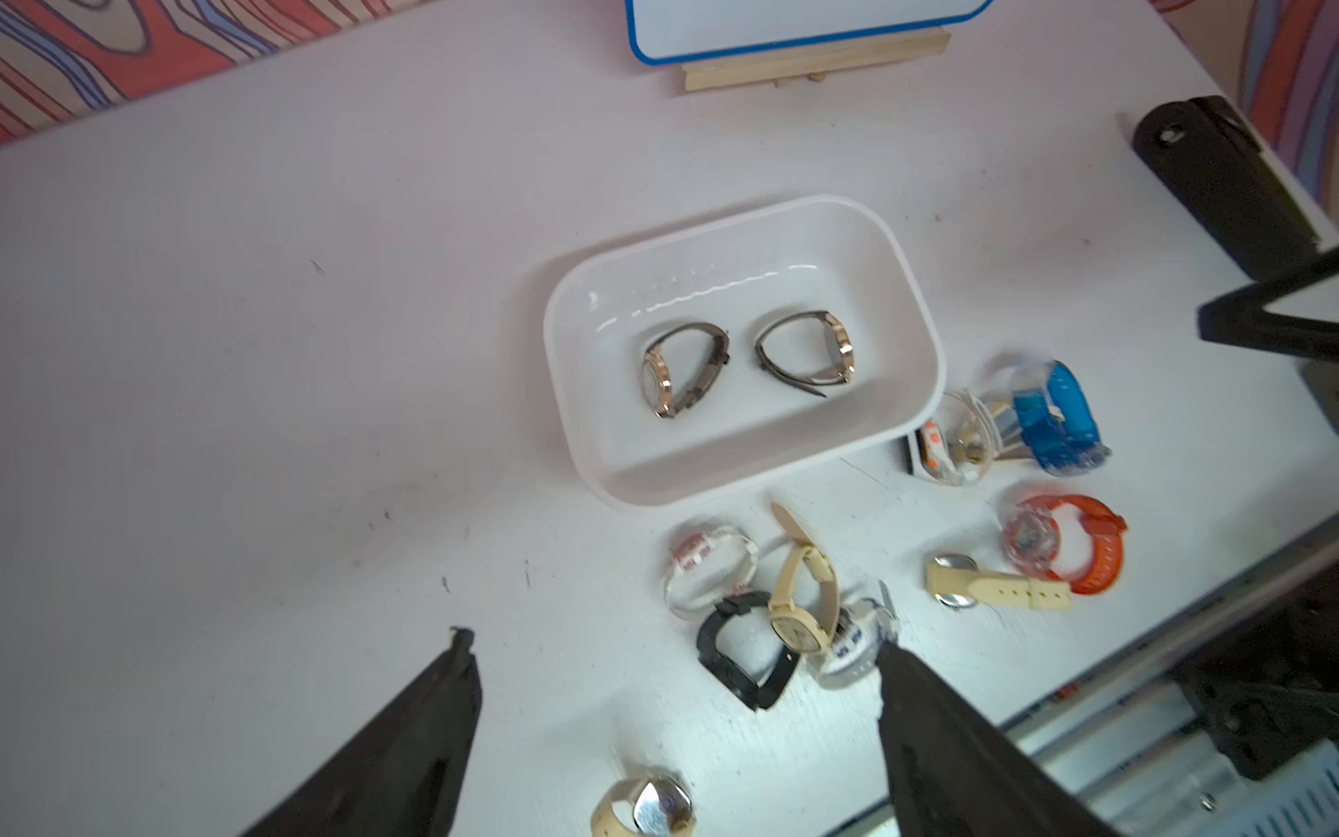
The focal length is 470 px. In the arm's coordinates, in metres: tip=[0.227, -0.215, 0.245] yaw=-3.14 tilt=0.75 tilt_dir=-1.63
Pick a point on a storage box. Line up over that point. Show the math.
Storage box: at (731, 448)
Going straight down, the gripper lands at: (653, 589)
Gap right in the picture ≈ 0.056 m
Gap up in the picture ≈ 0.092 m
Picture right, in the arm's axes = (cos(yaw), sin(yaw)) = (cos(-3.14), sin(-3.14)) = (-1.000, -0.002)
Picture up, in the arm's axes = (-sin(yaw), cos(yaw)) = (0.002, -1.000)
Move = gap right × picture right + gap up × picture up = 0.056 × (-1.000, -0.002) + 0.092 × (0.002, -1.000) = (-0.056, -0.092) m
Target = tip + move = (0.227, -0.215) + (-0.056, -0.092) = (0.171, -0.307) m
Distance to move = √((-0.056)² + (-0.092)²) = 0.108 m
Lined up before the move (within 0.02 m)? 0.108 ≥ 0.02, so no
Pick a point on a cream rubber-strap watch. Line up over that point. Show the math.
Cream rubber-strap watch: at (1015, 590)
Going straight down, the gripper lands at: (653, 589)
Gap right in the picture ≈ 0.214 m
Gap up in the picture ≈ 0.002 m
Picture right, in the arm's axes = (cos(yaw), sin(yaw)) = (cos(-3.14), sin(-3.14)) = (-1.000, -0.002)
Picture up, in the arm's axes = (-sin(yaw), cos(yaw)) = (0.002, -1.000)
Move = gap right × picture right + gap up × picture up = 0.214 × (-1.000, -0.002) + 0.002 × (0.002, -1.000) = (-0.214, -0.002) m
Target = tip + move = (0.227, -0.215) + (-0.214, -0.002) = (0.013, -0.217) m
Distance to move = √((-0.214)² + (-0.002)²) = 0.214 m
Lined up before the move (within 0.02 m)? 0.214 ≥ 0.02, so no
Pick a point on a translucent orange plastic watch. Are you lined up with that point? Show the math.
Translucent orange plastic watch: at (1100, 552)
Going straight down, the gripper lands at: (653, 589)
Gap right in the picture ≈ 0.315 m
Gap up in the picture ≈ 0.021 m
Picture right, in the arm's axes = (cos(yaw), sin(yaw)) = (cos(-3.14), sin(-3.14)) = (-1.000, -0.002)
Picture up, in the arm's axes = (-sin(yaw), cos(yaw)) = (0.002, -1.000)
Move = gap right × picture right + gap up × picture up = 0.315 × (-1.000, -0.002) + 0.021 × (0.002, -1.000) = (-0.315, -0.022) m
Target = tip + move = (0.227, -0.215) + (-0.315, -0.022) = (-0.088, -0.237) m
Distance to move = √((-0.315)² + (-0.022)²) = 0.316 m
Lined up (within 0.02 m)? 0.316 ≥ 0.02, so no
